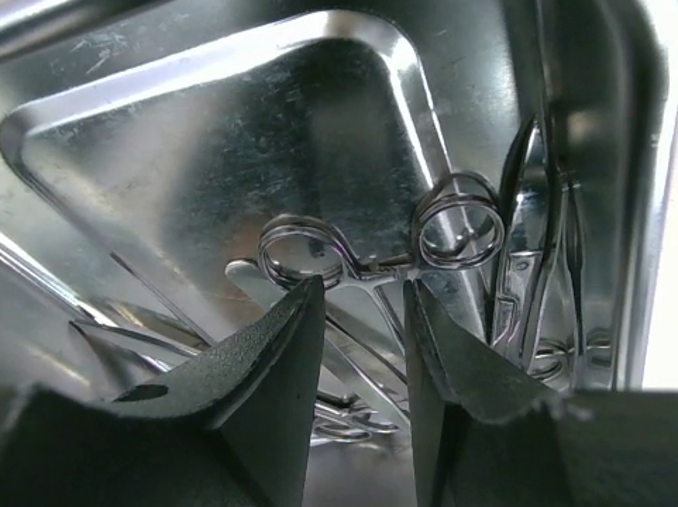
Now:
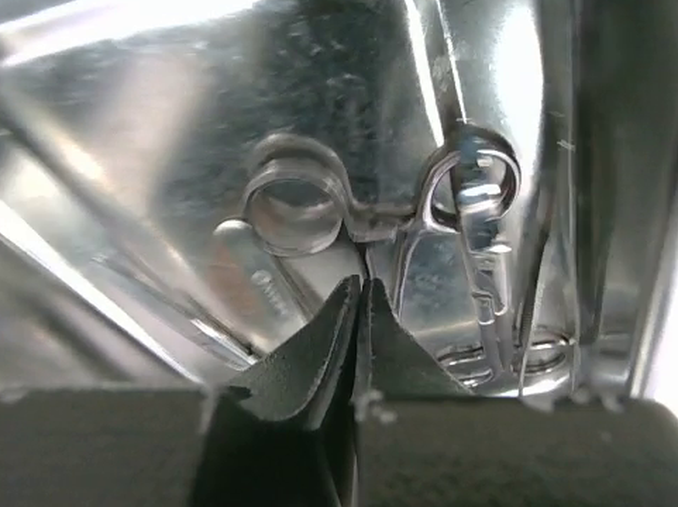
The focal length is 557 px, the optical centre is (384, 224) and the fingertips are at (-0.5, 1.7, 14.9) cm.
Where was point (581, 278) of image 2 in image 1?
[573, 300]
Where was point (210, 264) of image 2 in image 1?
[223, 297]
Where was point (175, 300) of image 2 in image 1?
[197, 329]
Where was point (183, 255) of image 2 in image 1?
[198, 291]
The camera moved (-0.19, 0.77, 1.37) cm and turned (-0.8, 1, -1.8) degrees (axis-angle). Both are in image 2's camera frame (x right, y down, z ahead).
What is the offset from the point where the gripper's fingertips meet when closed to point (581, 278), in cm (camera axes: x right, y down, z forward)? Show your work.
Match in image 1: (573, 300)
Lens distortion: small
Corrected for the turn = (573, 300) rotated by (0.8, -1, 1.8) degrees = (560, 297)
Shift in x = 560 − 581 = -21 px
Pixels from centre = 560 − 384 = 176 px
Depth = (focal length × move right − pixels from centre × move ahead) / shift = (557 × (-0.19) − 176 × 1.37) / (-21) = (-105.83 − 241.12) / (-21) = -346.95 / (-21) = 16.5 cm
Right of the camera = (x − centre x) × depth / focal length = (581 − 384) × 16.5 / 557 = 5.8 cm
Down from the camera = (y − centre y) × depth / focal length = (278 − 224) × 16.5 / 557 = 1.6 cm
Offset = (right, down, depth) − fingertips = (5.8, 1.6, 16.5) − (-0.5, 1.7, 14.9) = (6.3, -0.1, 1.6) cm
Between the fingers? no
